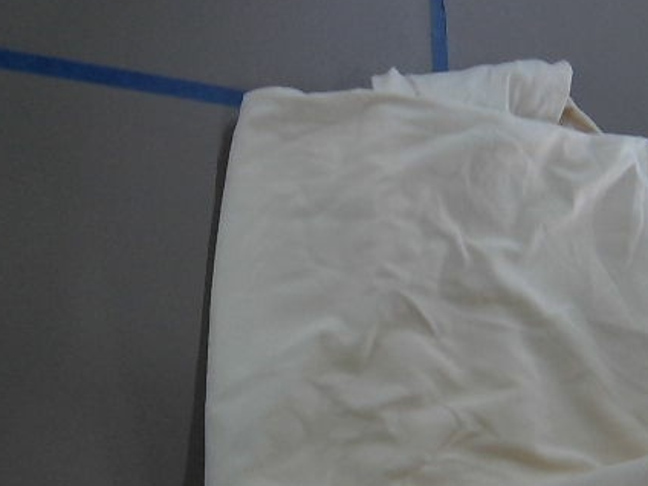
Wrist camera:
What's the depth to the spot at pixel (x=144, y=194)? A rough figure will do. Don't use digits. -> thirty-four centimetres
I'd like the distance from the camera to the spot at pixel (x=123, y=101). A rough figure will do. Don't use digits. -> thirty-five centimetres
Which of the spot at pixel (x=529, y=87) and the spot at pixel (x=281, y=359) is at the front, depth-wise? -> the spot at pixel (x=281, y=359)
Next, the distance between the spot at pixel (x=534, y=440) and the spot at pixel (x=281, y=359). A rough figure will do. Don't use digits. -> thirteen centimetres
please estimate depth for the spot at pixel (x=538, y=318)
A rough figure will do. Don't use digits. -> thirty-six centimetres
